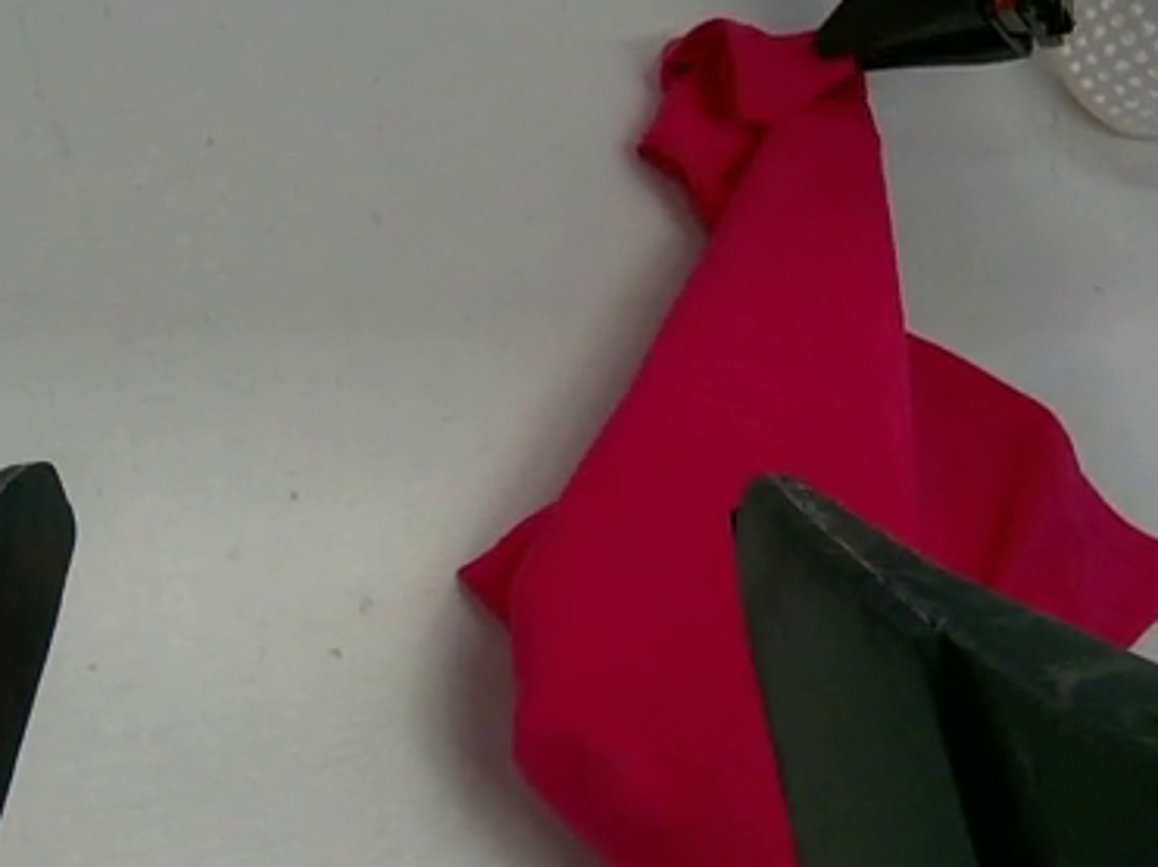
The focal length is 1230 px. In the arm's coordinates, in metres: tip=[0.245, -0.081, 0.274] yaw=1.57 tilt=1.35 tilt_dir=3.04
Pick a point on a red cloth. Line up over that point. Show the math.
Red cloth: at (785, 366)
Spot straight below the gripper: (53, 756)
Gap right in the image ~ 0.246 m
Gap up in the image ~ 0.154 m
Image right, in the arm's axes = (cos(yaw), sin(yaw)) = (cos(1.57), sin(1.57)) = (0.001, 1.000)
Image up, in the arm's axes = (-sin(yaw), cos(yaw)) = (-1.000, 0.001)
Move = gap right * image right + gap up * image up = 0.246 * (0.001, 1.000) + 0.154 * (-1.000, 0.001) = (-0.154, 0.246) m
New position = tip + move = (0.245, -0.081) + (-0.154, 0.246) = (0.091, 0.165) m
Length of the move = sqrt((-0.154)**2 + 0.246**2) = 0.290 m
Lined up before the move (within 0.02 m)? 0.290 >= 0.02, so no
